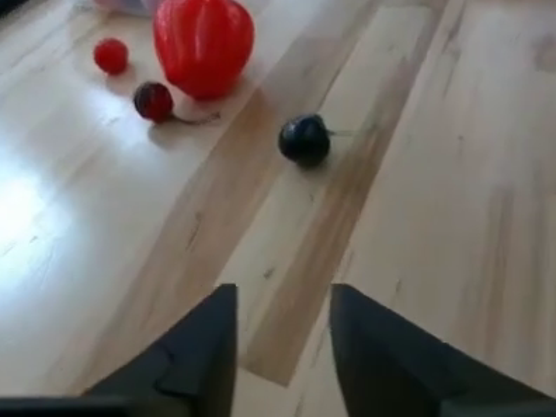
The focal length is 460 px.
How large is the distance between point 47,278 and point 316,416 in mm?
133

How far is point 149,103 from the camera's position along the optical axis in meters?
0.259

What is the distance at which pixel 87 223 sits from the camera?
0.713 ft

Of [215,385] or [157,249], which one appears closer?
[215,385]

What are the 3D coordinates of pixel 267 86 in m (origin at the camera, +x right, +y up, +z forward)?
(-0.007, 0.074, 0.281)

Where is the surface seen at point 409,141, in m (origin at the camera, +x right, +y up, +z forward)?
(0.063, 0.032, 0.227)

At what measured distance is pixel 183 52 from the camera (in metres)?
0.252

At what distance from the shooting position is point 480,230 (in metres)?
0.183

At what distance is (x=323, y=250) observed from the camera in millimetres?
187

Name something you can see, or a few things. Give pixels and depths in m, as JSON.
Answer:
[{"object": "pepper", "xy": [202, 41], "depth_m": 0.251}]

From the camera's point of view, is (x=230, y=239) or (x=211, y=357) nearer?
(x=211, y=357)

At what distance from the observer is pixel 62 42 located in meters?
0.376

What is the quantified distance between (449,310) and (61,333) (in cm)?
14.8

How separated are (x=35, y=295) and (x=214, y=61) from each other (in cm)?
15.3

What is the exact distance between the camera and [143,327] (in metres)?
0.172

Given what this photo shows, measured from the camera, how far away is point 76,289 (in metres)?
0.190

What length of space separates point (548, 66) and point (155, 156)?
0.710 feet

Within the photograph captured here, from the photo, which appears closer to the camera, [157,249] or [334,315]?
[334,315]
